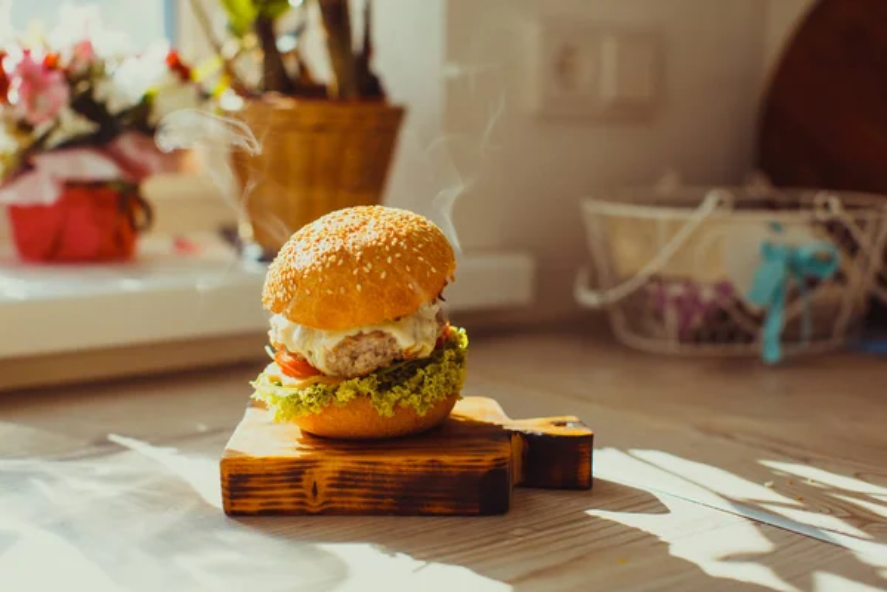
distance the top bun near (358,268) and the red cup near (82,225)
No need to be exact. 47cm
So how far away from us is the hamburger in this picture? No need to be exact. 89cm
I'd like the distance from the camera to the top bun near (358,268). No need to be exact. 88cm
